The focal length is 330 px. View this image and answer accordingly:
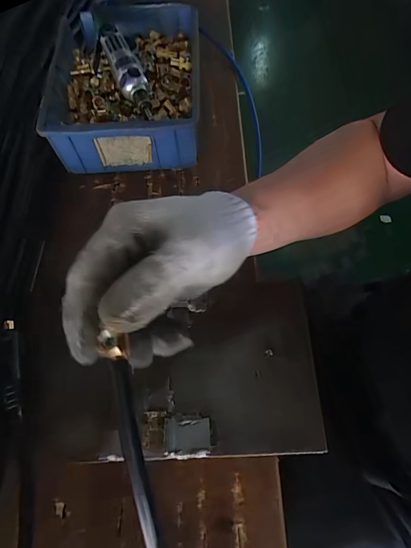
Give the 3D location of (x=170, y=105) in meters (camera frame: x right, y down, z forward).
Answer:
(-0.047, -0.226, 0.448)

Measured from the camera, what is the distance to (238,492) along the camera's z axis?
0.30 meters

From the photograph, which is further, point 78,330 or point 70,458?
point 70,458

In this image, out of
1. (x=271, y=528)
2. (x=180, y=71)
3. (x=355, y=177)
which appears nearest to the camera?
(x=271, y=528)

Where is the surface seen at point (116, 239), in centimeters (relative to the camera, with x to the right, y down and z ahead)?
(-5.0, -1.9, 18.9)

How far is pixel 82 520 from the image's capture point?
296mm

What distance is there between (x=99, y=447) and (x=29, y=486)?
6.7 cm

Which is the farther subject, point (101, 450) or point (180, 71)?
point (180, 71)

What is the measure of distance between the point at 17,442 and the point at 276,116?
0.74 meters

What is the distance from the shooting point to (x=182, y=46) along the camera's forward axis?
51.2 cm

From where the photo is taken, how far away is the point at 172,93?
0.46 meters

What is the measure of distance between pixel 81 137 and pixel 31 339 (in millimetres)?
248

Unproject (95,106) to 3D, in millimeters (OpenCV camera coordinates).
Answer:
(-151, -230, 459)

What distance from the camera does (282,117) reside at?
75.5cm

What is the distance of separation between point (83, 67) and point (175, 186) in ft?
0.72

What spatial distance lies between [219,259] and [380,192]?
24.8 centimetres

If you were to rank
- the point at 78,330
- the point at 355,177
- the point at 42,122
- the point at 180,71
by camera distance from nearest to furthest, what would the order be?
1. the point at 78,330
2. the point at 355,177
3. the point at 42,122
4. the point at 180,71

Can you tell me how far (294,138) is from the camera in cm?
82.4

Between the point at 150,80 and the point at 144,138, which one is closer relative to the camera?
the point at 144,138

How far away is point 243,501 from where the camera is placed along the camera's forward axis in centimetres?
29.8

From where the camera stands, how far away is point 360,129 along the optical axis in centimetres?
35.6

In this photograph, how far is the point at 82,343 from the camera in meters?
0.17

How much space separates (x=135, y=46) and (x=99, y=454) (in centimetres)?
52.4
